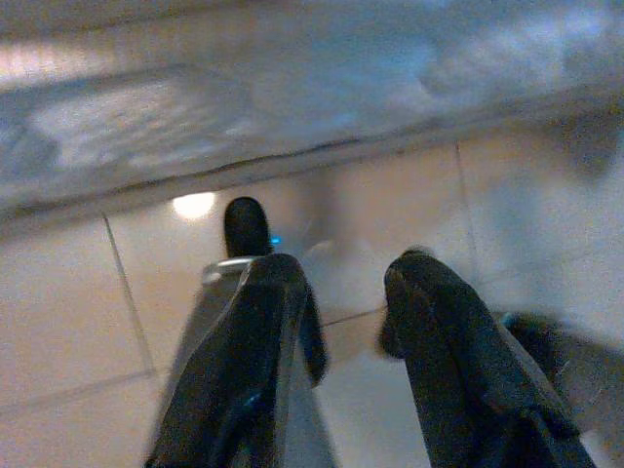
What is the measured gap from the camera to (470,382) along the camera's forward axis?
2.44 inches

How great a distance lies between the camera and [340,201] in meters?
0.611

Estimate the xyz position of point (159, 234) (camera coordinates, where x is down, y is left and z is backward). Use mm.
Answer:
(0, 225, -573)

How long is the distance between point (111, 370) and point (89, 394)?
0.049 metres

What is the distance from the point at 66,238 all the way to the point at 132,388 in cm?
24.4

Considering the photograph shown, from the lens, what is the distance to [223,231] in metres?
0.587

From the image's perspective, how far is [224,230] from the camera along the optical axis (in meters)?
0.587

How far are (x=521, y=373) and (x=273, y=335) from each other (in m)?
0.040

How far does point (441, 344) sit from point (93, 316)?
2.041ft

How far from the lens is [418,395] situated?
0.081 metres

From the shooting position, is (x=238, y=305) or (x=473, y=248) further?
(x=473, y=248)

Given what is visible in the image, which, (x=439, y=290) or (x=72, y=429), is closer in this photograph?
(x=439, y=290)

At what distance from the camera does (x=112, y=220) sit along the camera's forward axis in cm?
56.1

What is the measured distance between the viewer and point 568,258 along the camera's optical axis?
2.303 ft

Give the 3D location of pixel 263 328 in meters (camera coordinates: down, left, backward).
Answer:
(0.016, 0.009, -0.069)

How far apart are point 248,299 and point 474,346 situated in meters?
0.041

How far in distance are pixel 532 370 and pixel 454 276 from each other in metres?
0.026

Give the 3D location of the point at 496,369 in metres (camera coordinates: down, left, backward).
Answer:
(0.021, -0.028, -0.062)

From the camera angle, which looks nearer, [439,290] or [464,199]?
[439,290]

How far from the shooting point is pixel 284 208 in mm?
595

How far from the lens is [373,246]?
630 mm
